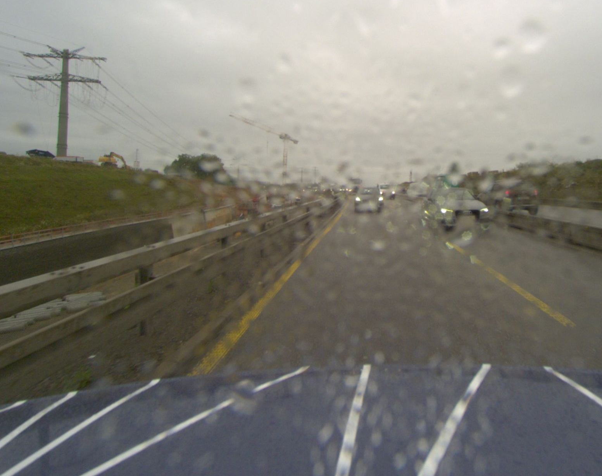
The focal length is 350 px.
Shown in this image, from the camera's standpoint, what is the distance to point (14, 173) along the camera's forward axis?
63.0 metres

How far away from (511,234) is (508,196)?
4.90 m

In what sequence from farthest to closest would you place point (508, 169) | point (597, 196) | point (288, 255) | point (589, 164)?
point (508, 169), point (589, 164), point (597, 196), point (288, 255)

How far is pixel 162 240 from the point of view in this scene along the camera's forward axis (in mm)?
75200

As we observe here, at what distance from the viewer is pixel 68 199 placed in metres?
64.6

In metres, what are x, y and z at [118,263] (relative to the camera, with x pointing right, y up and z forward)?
(-26.92, -3.47, 62.58)

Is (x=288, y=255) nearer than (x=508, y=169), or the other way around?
(x=288, y=255)

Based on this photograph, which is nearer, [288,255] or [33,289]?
[288,255]

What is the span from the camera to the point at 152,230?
2859 inches

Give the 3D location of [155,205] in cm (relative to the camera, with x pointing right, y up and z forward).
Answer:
(-2958, 761, 8307)

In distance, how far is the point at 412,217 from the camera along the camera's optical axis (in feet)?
55.7

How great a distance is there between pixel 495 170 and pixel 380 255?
6099 cm

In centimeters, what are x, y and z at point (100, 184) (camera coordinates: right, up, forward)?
(-3699, 1089, 7609)

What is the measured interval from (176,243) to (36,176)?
24.5 meters

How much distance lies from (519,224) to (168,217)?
7530 cm

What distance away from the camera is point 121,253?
63957 mm

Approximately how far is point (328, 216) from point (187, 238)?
231 ft

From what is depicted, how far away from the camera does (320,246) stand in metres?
9.93

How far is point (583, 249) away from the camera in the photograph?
712 centimetres

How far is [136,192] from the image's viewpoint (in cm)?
8271

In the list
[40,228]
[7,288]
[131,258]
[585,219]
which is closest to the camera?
[585,219]

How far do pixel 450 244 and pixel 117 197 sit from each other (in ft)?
251

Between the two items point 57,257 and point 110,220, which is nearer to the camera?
point 57,257
